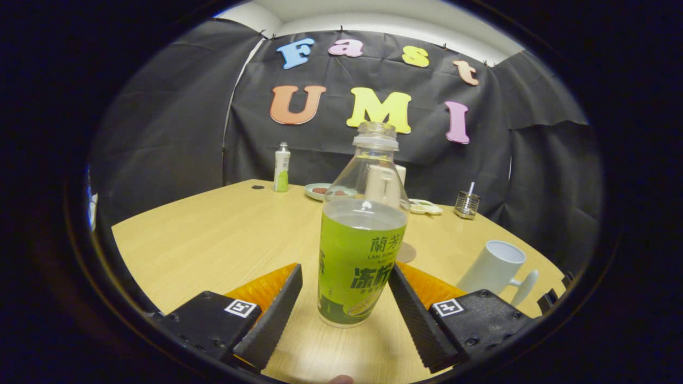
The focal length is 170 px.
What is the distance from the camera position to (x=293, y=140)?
0.848 meters

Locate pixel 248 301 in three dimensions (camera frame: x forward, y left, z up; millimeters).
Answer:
(72, 58, -75)

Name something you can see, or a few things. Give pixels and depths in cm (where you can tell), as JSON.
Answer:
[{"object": "pale plate", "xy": [316, 190]}, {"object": "clear plastic bottle", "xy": [362, 253]}, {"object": "white mug", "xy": [496, 271]}, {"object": "round brown coaster", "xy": [407, 253], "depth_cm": 28.7}, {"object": "flat dish", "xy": [426, 207], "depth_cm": 59.5}, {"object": "small wire holder", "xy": [466, 204]}]

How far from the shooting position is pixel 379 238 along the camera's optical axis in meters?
0.097

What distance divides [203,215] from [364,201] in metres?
0.411

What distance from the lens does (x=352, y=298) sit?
0.107 metres

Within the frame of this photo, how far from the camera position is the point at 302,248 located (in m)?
0.279

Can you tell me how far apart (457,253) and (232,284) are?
0.405 m

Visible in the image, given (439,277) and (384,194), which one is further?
(439,277)

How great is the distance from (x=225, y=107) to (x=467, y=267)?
1.273m

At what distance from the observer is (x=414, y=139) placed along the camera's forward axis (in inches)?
32.04

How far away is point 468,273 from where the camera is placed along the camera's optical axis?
0.159m

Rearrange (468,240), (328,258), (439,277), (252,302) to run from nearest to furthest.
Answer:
1. (252,302)
2. (328,258)
3. (439,277)
4. (468,240)

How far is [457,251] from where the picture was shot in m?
0.288

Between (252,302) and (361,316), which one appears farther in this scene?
(361,316)

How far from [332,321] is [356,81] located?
3.601ft

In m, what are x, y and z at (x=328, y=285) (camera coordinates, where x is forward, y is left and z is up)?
(0.113, 0.011, -0.080)

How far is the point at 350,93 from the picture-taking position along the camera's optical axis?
805 mm
